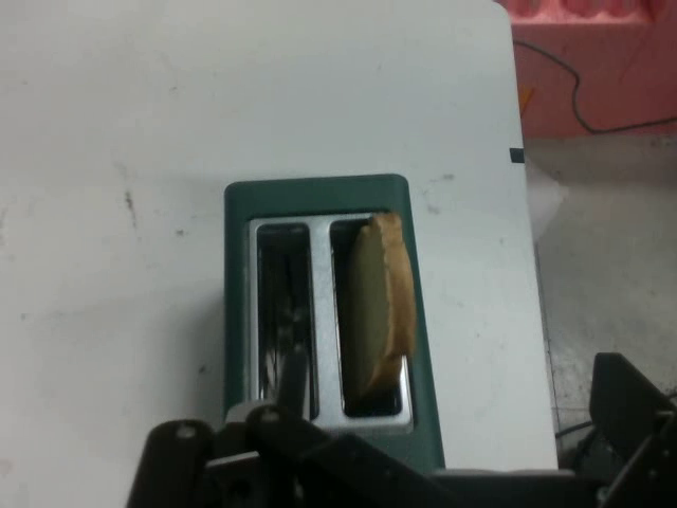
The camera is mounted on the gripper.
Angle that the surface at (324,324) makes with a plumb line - 84 deg
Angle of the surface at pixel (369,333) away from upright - 12 deg
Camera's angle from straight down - 26 deg
